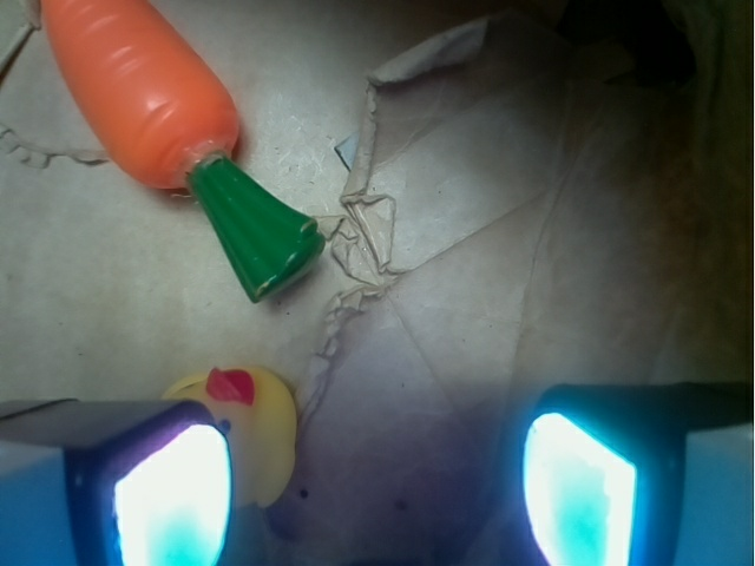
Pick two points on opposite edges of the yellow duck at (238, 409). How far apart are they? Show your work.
Physical size ≈ 2.9 cm
Edges: (211, 370), (287, 481)
Size in the image = sqrt((287 - 211)^2 + (481 - 370)^2) = 135 px
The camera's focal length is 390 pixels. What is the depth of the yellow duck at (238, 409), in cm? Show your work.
Depth = focal length * physical size / size in the image = 390 * 2.9 / 135 = 8.4 cm
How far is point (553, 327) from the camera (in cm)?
9.9
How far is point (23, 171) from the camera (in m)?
0.094
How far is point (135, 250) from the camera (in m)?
0.098
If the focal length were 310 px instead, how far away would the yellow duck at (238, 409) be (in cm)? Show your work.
Depth = focal length * physical size / size in the image = 310 * 2.9 / 135 = 6.7 cm
